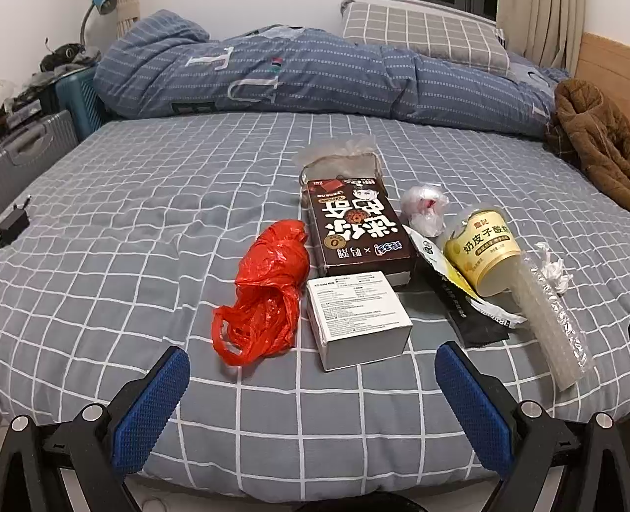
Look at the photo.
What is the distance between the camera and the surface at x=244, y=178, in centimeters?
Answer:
Maybe 47.4 cm.
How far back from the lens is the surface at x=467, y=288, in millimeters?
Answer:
I'd say 258 mm.
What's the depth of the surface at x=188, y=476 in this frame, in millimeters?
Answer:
About 186 mm.
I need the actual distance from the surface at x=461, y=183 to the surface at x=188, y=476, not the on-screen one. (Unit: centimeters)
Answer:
Roughly 58.3 cm.
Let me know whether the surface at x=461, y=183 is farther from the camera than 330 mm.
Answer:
Yep.
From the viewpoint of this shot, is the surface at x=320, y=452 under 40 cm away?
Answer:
Yep.
